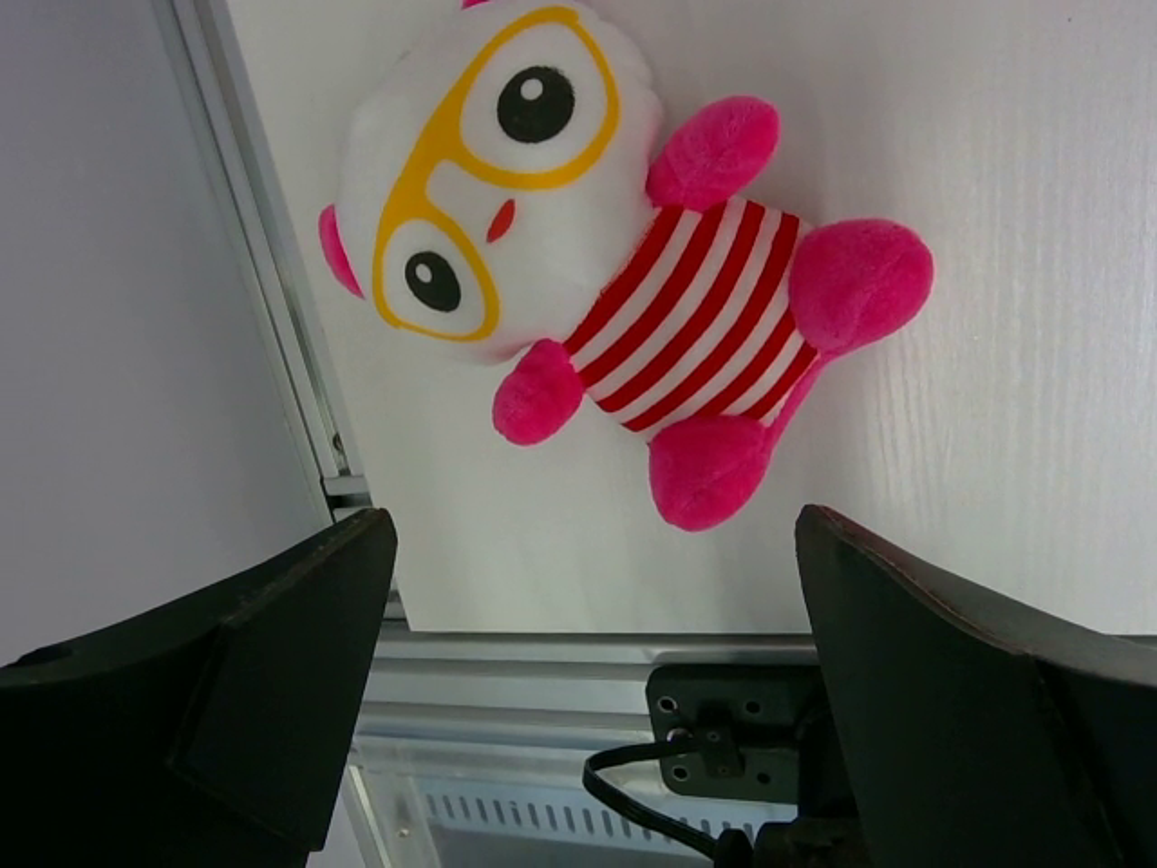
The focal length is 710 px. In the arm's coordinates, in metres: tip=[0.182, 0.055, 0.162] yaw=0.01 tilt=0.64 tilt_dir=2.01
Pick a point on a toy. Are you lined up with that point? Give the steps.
Toy: pixel (508, 221)
Going straight down, the gripper lands at: (677, 414)
Offset right in the picture: about -0.044 m
Offset up in the picture: about 0.061 m
Picture right, in the arm's axes = (cos(yaw), sin(yaw)) = (cos(0.01), sin(0.01)) = (1.000, 0.010)
Picture up, in the arm's axes = (-sin(yaw), cos(yaw)) = (-0.010, 1.000)
Move = offset right * picture right + offset up * picture up = -0.044 * (1.000, 0.010) + 0.061 * (-0.010, 1.000) = (-0.045, 0.061) m
Goal = tip + move = (0.182, 0.055) + (-0.045, 0.061) = (0.137, 0.116) m
Length of the move = sqrt((-0.045)^2 + 0.061^2) = 0.076 m
Lined up (within 0.02 m)? 0.076 >= 0.02, so no
